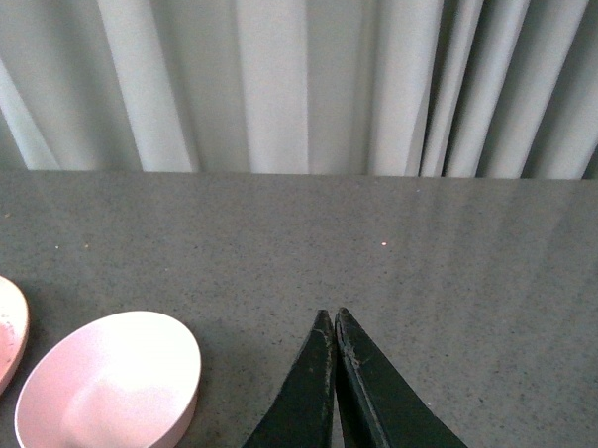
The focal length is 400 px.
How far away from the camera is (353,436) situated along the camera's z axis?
78 mm

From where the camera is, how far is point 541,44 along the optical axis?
0.48 meters

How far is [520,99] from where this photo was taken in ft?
1.71

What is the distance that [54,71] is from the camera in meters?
0.55

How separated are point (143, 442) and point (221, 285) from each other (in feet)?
0.55

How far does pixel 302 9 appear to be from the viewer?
47.5 cm

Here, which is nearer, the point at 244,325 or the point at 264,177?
the point at 244,325

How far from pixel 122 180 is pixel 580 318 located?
0.62 metres

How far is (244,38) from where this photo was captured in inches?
19.86

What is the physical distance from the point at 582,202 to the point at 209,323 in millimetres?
534

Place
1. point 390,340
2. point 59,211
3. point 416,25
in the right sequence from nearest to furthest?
1. point 390,340
2. point 416,25
3. point 59,211

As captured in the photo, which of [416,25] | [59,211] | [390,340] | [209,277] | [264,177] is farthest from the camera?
[264,177]

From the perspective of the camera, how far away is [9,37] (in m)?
0.51

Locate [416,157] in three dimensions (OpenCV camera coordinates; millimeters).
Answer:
(174, -98, 584)

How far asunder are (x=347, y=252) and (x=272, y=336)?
0.485ft

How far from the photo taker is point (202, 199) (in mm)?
565

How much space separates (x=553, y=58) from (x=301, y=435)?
573 millimetres

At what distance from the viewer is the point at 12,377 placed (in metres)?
0.32

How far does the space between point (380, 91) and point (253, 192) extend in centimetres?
22.6

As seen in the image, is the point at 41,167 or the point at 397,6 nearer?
the point at 397,6

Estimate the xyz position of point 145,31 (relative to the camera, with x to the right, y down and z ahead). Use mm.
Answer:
(-195, -244, 500)

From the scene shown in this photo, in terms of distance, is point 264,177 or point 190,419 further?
point 264,177

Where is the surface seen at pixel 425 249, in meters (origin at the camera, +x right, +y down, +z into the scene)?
(0.149, 0.031, 0.464)
